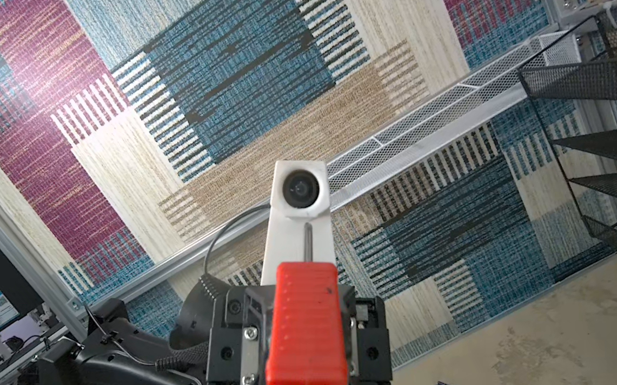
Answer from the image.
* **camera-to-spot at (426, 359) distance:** 67.6 cm
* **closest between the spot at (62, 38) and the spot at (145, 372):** the spot at (145, 372)
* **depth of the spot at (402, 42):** 63.9 cm
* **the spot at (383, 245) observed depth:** 71.5 cm
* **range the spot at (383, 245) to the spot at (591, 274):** 36.8 cm
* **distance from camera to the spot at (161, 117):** 65.6 cm
